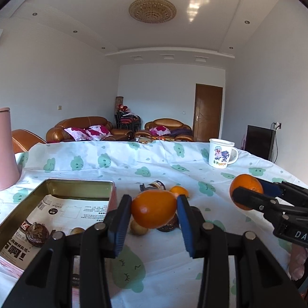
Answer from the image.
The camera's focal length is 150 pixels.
is the open pink tin box @ x=80, y=183 nearer to camera compared to the white cartoon mug @ x=221, y=153
True or false?
true
Need the farther of the spot at x=85, y=82 and the spot at x=55, y=199 from the camera.
the spot at x=85, y=82
Compare the depth of the spot at x=119, y=40 and the spot at x=69, y=68; which is closer to the camera?
the spot at x=69, y=68
Of the spot at x=183, y=60 and the spot at x=112, y=189, which has the smaller depth?
the spot at x=112, y=189
